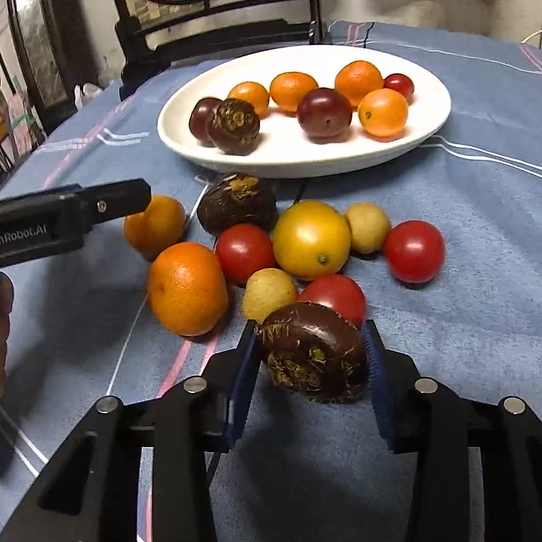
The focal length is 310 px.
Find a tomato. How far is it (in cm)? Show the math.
Location: (412, 250)
Endpoints: (413, 220), (413, 283)
Apparent size = 283 − 220 = 63 px
True size ≈ 2.9 cm
Depth = focal length × true size ÷ apparent size = 310 × 2.9 ÷ 63 = 14.3 cm
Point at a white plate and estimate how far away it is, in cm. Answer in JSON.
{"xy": [308, 159], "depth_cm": 15.9}
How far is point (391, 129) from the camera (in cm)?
20.2
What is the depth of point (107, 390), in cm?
12.0
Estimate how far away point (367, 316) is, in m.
0.135
